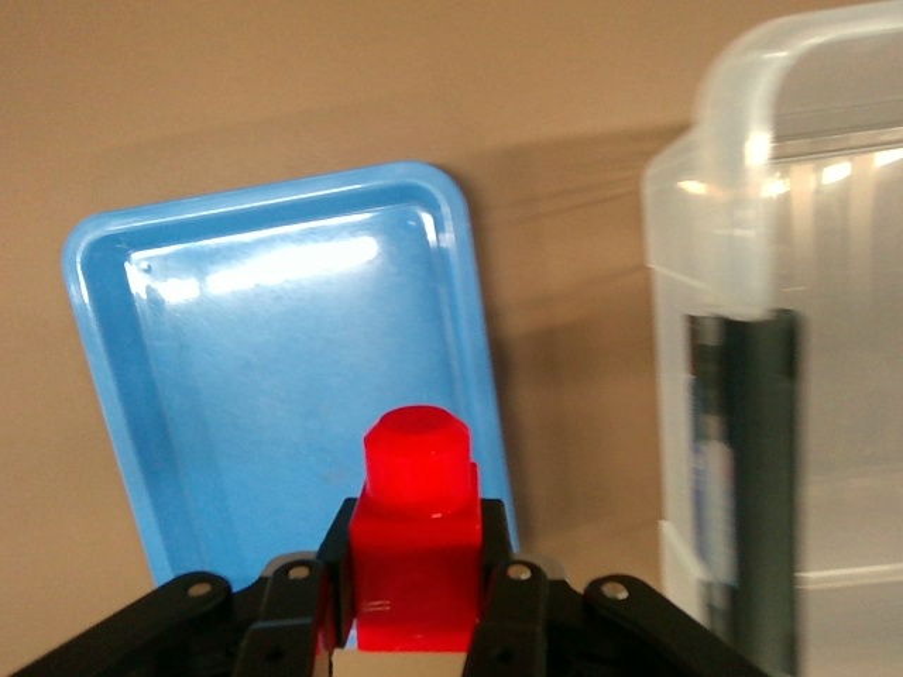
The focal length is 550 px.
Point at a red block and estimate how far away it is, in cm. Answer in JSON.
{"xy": [416, 528], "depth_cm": 13.0}
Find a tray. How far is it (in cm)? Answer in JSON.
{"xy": [254, 367], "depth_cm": 38.8}
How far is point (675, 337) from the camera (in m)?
0.362
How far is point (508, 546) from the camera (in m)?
0.133
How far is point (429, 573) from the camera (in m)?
0.131
